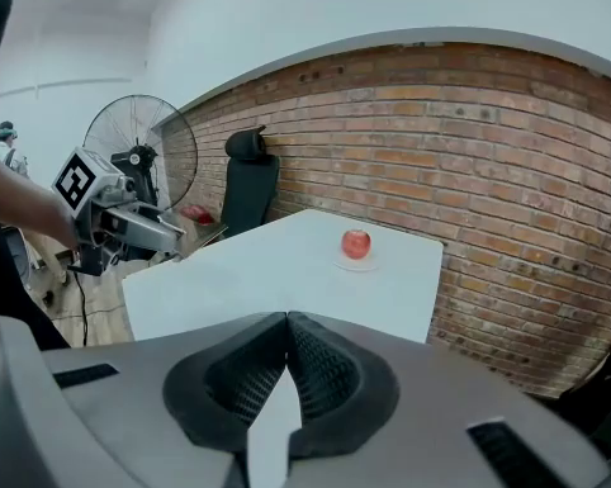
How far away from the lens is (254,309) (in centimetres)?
36.3

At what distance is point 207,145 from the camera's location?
4.359 ft

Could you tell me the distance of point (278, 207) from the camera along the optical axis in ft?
3.579

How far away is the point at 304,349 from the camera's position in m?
0.093

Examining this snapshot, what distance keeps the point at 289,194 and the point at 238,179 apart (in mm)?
314

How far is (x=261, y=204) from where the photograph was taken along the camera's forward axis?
2.872 ft

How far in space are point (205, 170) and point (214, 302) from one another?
1482 mm

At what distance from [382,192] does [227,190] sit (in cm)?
88.8

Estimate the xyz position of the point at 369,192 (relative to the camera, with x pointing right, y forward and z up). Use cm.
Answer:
(26.6, 75.9, 20.9)

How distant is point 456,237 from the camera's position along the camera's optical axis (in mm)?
624

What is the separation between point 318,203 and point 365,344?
0.876 metres

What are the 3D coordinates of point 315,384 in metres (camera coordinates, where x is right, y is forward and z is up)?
(0.006, 0.085, -0.069)

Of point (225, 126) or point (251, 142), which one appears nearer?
point (251, 142)

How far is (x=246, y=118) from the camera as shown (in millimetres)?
989

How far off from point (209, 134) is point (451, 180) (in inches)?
62.48

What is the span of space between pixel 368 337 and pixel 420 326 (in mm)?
331

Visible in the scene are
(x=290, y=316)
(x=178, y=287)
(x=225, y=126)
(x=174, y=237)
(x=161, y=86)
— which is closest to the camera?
(x=290, y=316)

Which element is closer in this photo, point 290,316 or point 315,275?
point 290,316

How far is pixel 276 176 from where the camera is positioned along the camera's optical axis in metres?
0.810

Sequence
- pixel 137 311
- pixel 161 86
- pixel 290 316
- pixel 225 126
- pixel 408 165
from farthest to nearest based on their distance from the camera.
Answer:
pixel 161 86, pixel 225 126, pixel 408 165, pixel 137 311, pixel 290 316

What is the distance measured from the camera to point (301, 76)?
706 millimetres

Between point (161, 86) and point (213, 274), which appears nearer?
point (213, 274)

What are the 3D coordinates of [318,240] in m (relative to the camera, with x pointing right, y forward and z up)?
(0.045, 0.641, 0.012)
